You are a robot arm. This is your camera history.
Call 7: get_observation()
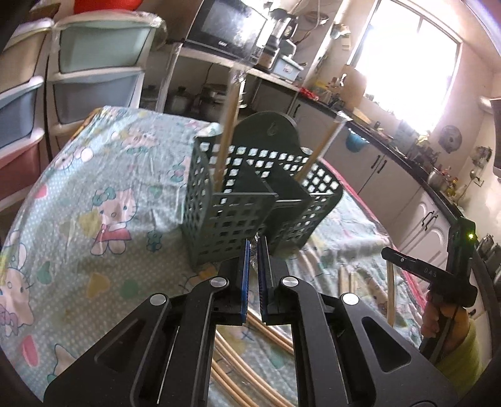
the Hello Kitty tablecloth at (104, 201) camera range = 20.7 centimeters
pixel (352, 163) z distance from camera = 134.1 centimeters
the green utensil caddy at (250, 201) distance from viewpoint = 16.1 centimeters
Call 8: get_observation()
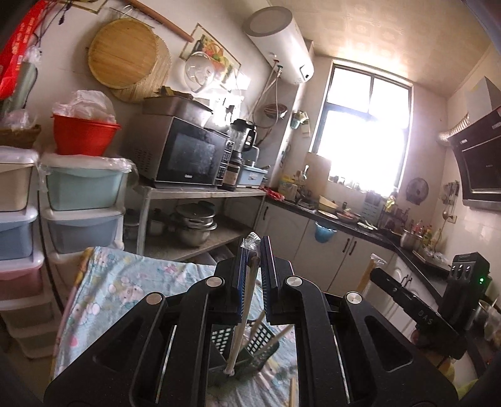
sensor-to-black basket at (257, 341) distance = 32.0 centimeters
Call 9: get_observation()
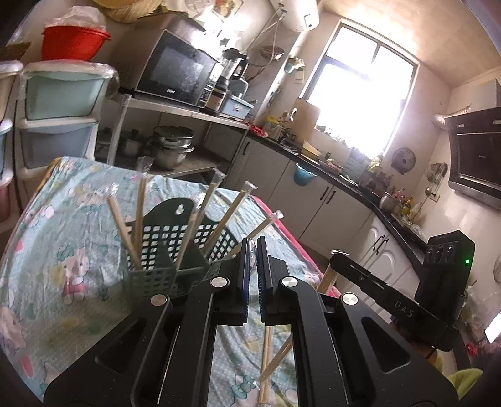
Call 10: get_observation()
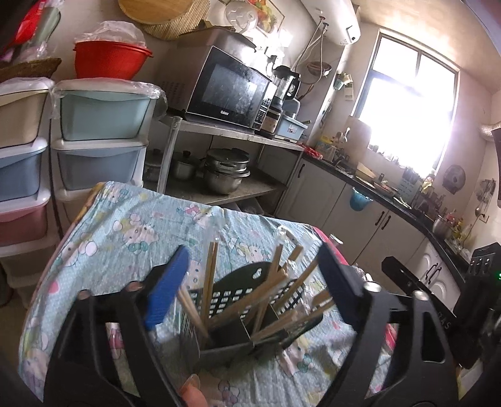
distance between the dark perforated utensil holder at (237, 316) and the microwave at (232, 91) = 74.0 centimeters
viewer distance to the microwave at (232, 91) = 67.3 centimeters
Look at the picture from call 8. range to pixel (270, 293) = 7.5 centimeters
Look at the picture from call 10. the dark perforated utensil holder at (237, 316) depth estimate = 19.8 centimeters
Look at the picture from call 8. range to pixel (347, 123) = 197.0 centimeters
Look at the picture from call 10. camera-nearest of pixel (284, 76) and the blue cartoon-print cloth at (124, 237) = The blue cartoon-print cloth at (124, 237)
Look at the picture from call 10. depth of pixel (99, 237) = 30.2 centimeters
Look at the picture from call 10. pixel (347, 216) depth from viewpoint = 138.2 centimeters
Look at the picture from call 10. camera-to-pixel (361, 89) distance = 156.9 centimeters
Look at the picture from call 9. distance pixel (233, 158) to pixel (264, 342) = 150.9 centimeters
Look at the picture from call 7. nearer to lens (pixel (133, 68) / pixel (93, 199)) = Pixel (93, 199)
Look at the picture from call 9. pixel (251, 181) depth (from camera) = 167.6 centimeters
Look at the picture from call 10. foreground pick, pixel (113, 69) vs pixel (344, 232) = Pixel (113, 69)
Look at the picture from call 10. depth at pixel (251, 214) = 64.1 centimeters
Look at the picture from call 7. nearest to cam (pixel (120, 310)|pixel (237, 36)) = Pixel (120, 310)
